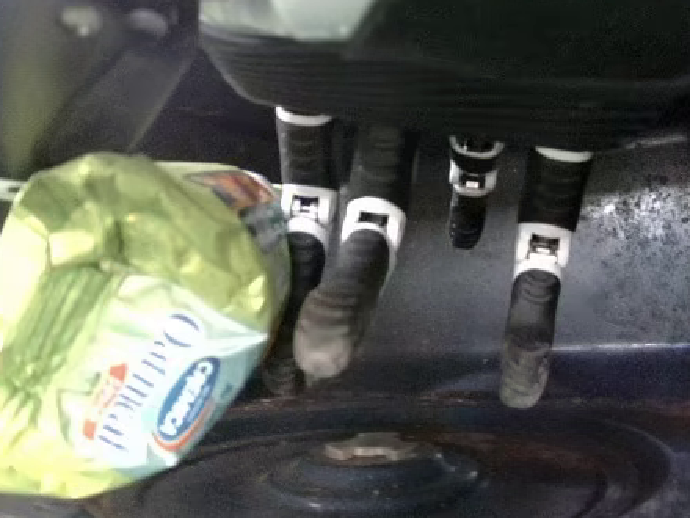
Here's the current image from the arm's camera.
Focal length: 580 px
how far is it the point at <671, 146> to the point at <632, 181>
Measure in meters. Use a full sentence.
A straight line from the point at <671, 146> to the point at <632, 181> would be 0.028 m long.
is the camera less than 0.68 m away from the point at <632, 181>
Yes
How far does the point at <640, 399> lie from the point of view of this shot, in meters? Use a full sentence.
The point at <640, 399> appears at a camera distance of 0.257 m.
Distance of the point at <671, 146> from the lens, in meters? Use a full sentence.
The image puts the point at <671, 146> at a depth of 0.263 m.
